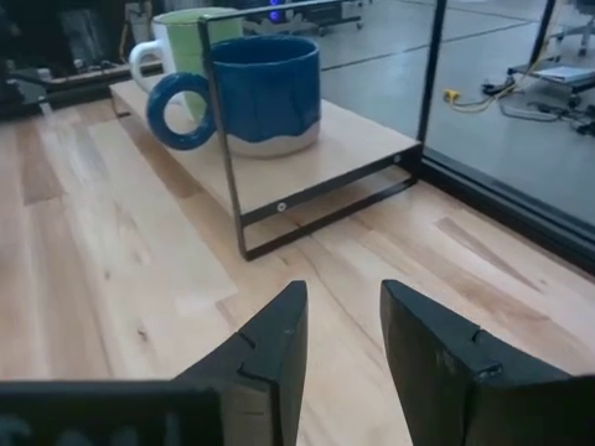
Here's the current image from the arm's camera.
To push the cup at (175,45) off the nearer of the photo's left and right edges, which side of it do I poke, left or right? right
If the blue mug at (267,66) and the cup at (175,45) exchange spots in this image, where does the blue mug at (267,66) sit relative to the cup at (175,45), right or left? left
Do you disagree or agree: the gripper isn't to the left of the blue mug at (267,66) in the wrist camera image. agree
